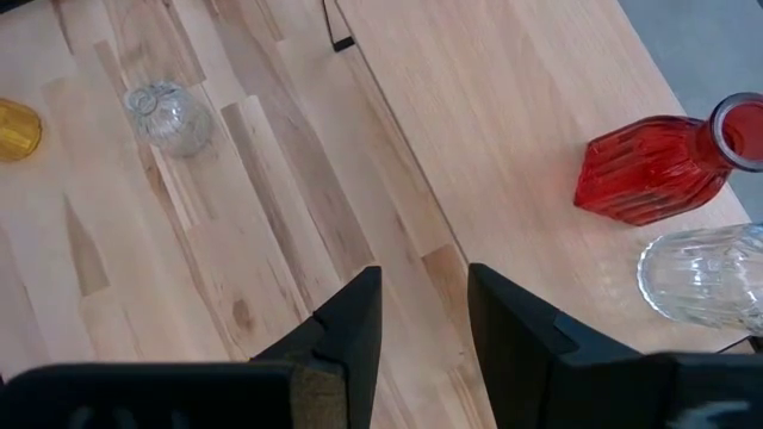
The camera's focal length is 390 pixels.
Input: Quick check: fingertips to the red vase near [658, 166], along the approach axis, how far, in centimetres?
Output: About 11.5cm.
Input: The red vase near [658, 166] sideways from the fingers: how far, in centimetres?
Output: 13.9cm right.
